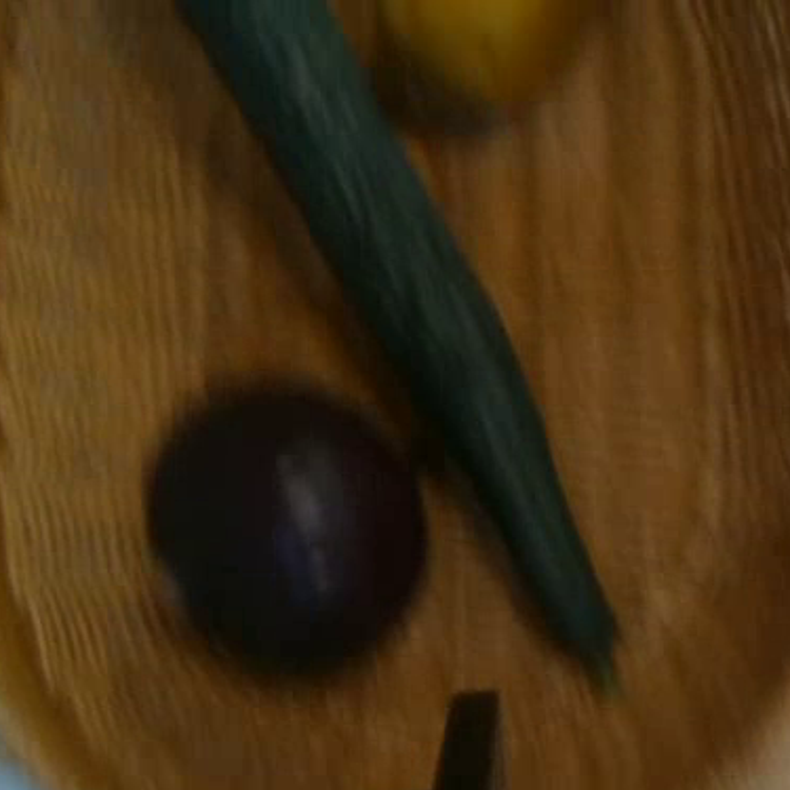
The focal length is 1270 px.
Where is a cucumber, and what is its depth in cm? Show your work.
Location: (285, 57)
Endpoints: (384, 347), (484, 289)
Size in the image = sqrt((484 - 384)^2 + (347 - 289)^2) = 116 px
Actual size ≈ 3.3 cm
Depth = focal length * actual size / size in the image = 1270 * 3.3 / 116 = 36.1 cm
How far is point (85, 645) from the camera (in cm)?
36.4
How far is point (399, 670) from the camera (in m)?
0.376
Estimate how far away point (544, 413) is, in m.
0.384
